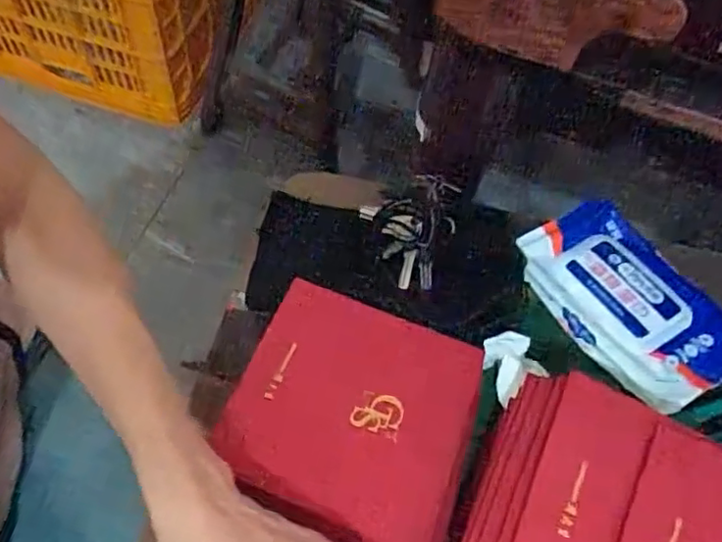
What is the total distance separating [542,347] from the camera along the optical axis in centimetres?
47.8

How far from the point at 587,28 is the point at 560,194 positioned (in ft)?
0.469

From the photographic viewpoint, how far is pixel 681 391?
0.438 metres

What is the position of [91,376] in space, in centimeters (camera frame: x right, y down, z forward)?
(-15.0, 5.9, 33.7)

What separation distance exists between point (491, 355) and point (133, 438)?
0.238 meters

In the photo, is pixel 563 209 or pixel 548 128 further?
pixel 563 209

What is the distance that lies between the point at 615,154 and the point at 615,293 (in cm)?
10.5

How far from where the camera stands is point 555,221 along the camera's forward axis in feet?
1.630

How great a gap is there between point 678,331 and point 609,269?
65mm

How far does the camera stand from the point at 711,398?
433 mm

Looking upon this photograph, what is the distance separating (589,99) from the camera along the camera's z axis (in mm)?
405

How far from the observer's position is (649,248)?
0.479 metres

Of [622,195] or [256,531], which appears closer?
[256,531]

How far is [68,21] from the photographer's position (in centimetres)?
104.3

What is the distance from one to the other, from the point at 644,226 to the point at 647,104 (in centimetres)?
11.3

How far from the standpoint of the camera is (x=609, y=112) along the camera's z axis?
0.406m

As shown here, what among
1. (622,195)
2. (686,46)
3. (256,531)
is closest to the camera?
(256,531)

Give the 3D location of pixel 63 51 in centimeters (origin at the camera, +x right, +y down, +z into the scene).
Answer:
(-53.6, -39.5, 109.5)

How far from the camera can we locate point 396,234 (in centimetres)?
46.7

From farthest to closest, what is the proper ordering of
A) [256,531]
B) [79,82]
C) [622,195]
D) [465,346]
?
[79,82] > [622,195] > [465,346] > [256,531]

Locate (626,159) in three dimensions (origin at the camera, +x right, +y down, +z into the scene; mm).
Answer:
(180, -76, 432)

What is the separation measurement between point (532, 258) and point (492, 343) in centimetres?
10.0

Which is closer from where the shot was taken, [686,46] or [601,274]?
[686,46]
